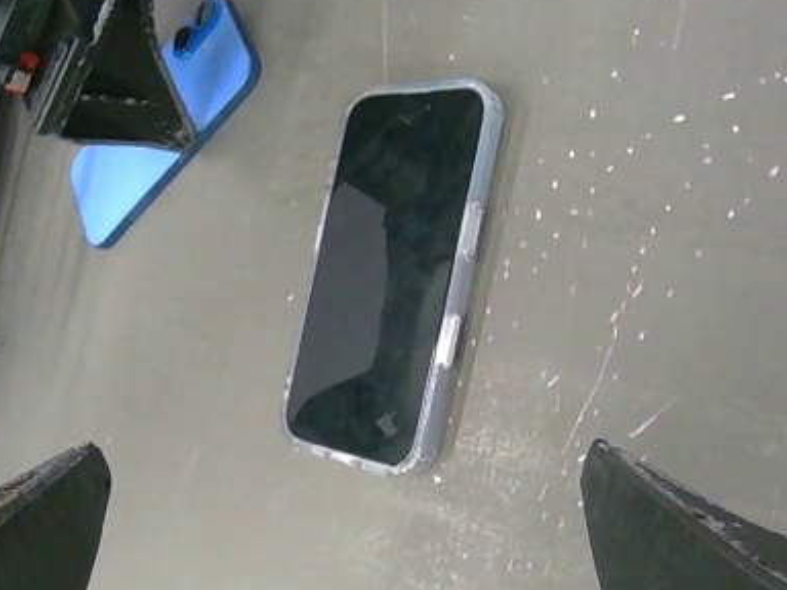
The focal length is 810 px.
Could you work out how far sideways the hand must move to line up with the blue phone?
A: left by 7.4 centimeters
B: right by 7.4 centimeters
-> A: left by 7.4 centimeters
In the photo, does the phone case at (439, 386) appear to the left of the hand?
A: No
B: Yes
-> A: No
What's the camera depth reading for the phone case at (439, 386)?
A: 13.8 centimeters
B: 9.5 centimeters
C: 20.0 centimeters
D: 29.2 centimeters
-> D: 29.2 centimeters
